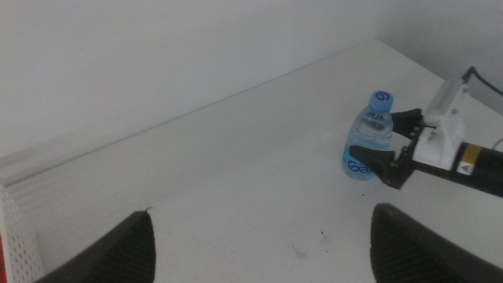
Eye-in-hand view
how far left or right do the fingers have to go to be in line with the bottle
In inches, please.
Right: 6.6 in.

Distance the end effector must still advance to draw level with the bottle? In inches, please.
About 15.0 in.

